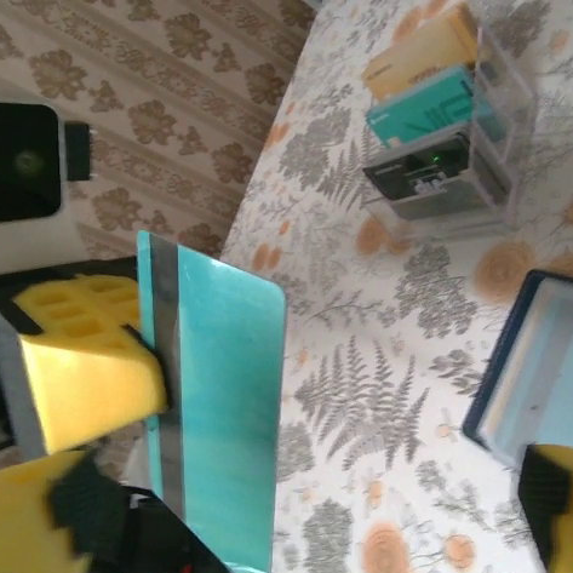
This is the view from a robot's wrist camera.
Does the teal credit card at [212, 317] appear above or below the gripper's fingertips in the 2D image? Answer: above
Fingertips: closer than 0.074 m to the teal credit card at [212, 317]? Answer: yep
